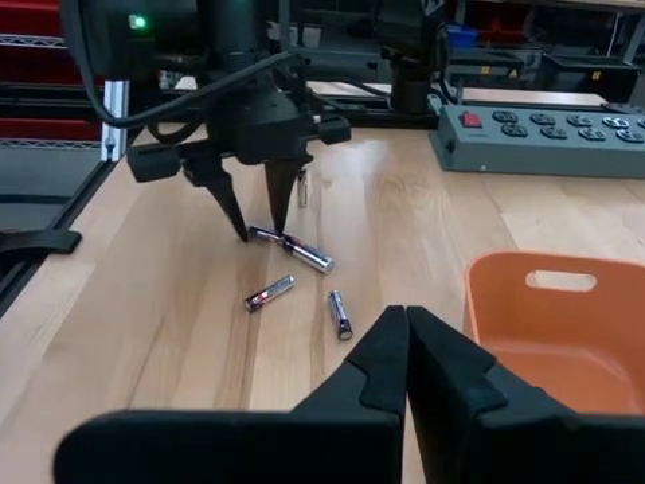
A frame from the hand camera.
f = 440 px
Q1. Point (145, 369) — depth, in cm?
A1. 29.7 centimetres or so.

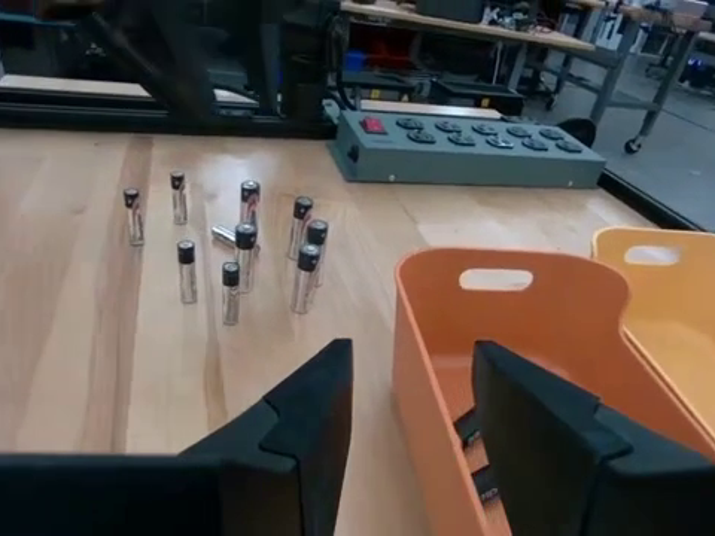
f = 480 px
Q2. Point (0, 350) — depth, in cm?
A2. 26.5 centimetres or so.

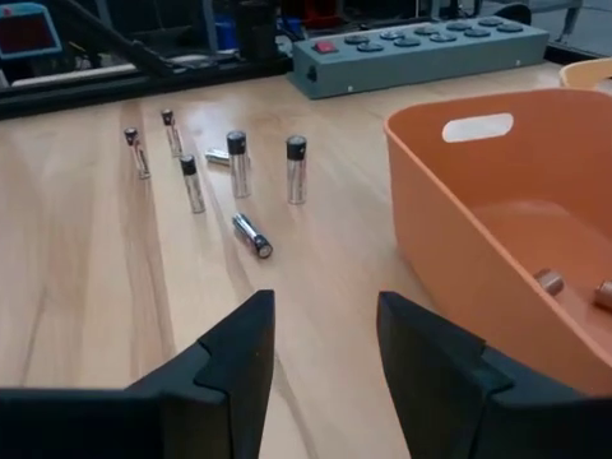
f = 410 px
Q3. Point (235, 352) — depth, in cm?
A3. 6.9 centimetres or so.

